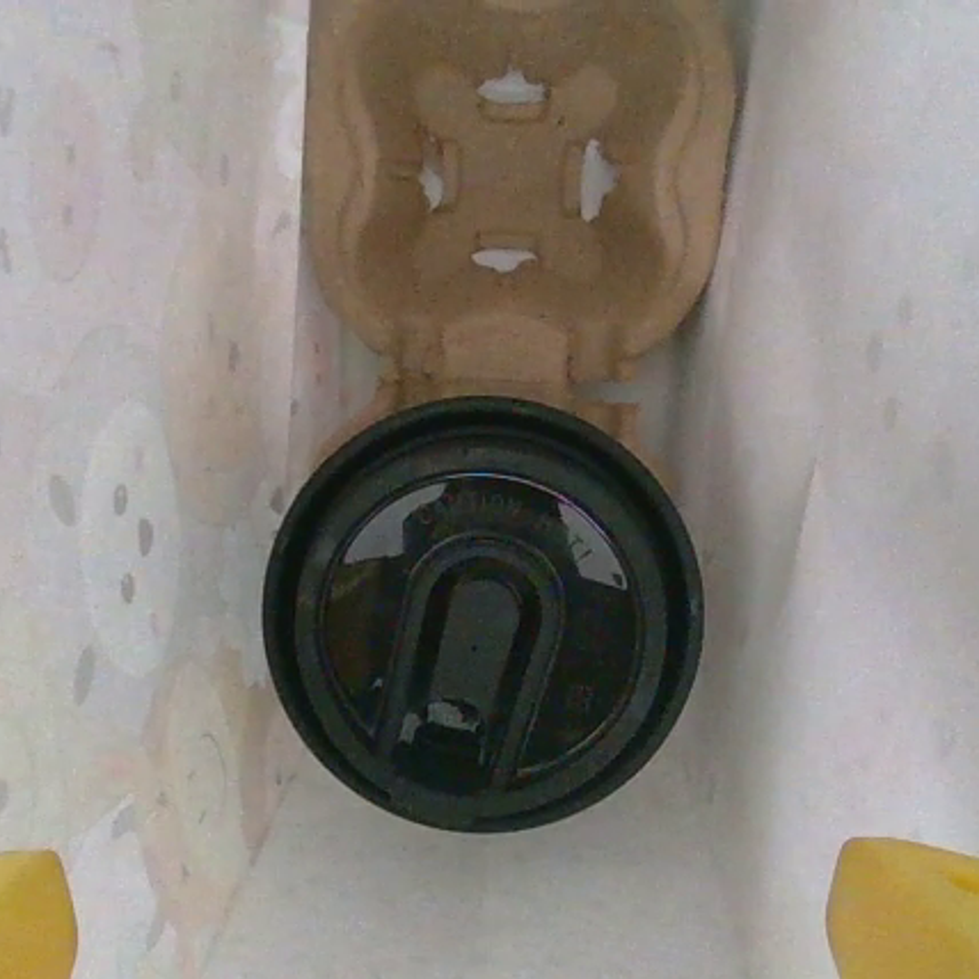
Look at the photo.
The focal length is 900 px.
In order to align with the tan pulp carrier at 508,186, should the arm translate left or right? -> right
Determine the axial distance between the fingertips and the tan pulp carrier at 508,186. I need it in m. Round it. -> 0.22m
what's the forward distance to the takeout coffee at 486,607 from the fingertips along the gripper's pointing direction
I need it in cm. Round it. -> 8cm
